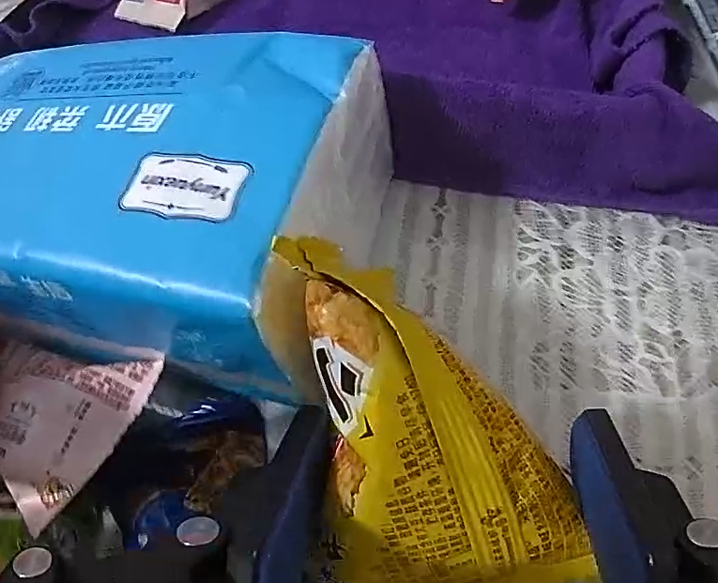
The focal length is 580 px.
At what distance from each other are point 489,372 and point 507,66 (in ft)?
0.429

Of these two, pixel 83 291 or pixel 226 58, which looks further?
pixel 226 58

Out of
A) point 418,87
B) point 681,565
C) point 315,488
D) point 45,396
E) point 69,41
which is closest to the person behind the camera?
point 681,565

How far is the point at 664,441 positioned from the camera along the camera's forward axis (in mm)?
125

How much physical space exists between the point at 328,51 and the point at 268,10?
0.156 m

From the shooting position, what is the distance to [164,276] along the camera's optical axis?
0.346ft

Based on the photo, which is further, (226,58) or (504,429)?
(226,58)

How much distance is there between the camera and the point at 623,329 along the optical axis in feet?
0.475

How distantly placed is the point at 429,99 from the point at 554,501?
0.372ft

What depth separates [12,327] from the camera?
0.501 ft

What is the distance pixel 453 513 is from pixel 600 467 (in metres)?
0.026

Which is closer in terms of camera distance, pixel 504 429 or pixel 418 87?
pixel 504 429

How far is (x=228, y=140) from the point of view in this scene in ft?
0.391

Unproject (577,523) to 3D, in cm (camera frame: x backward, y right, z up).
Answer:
(-9.9, 4.0, -4.5)

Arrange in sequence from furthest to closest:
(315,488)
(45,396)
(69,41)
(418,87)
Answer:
(69,41), (418,87), (45,396), (315,488)

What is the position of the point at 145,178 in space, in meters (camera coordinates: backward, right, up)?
(-0.117, -0.046, 0.023)

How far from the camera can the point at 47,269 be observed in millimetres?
113

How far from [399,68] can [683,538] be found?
19.8 cm

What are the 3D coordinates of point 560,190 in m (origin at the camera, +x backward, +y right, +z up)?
(-0.170, 0.062, 0.032)

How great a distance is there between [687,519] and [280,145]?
102 mm

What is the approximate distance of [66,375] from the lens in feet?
0.450

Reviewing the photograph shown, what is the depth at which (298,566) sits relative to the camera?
0.280 ft

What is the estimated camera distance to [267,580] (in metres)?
0.072
